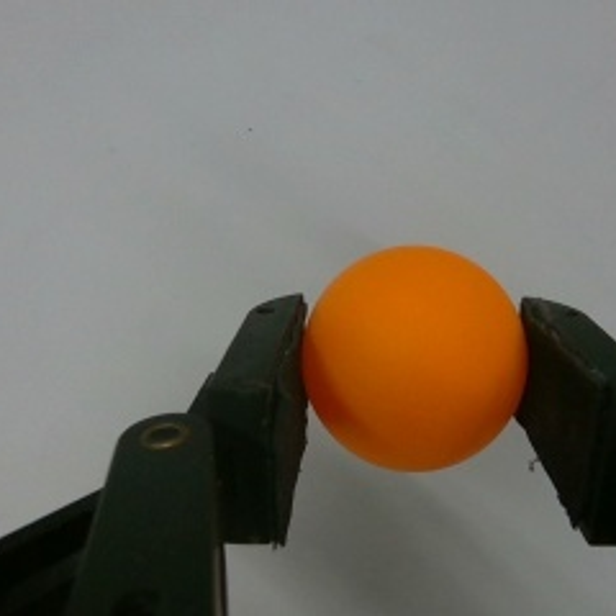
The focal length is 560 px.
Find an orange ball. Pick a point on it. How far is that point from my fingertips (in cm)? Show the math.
Where the fingertips would meet: pixel (410, 340), depth ≈ 11.2 cm
Orange ball: pixel (414, 340), depth ≈ 8.3 cm
Forward = object depth - fingertip depth = 8.3 - 11.2 = -2.9 cm
Right of the fingertips ≈ -0.2 cm
Down from the fingertips ≈ -0.2 cm
Distance = √(forward² + right² + down²) = √((-2.9)² + (-0.2)² + (-0.2)²) = 2.9 cm
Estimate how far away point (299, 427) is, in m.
0.088
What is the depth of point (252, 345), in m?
0.084
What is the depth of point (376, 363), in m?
0.083
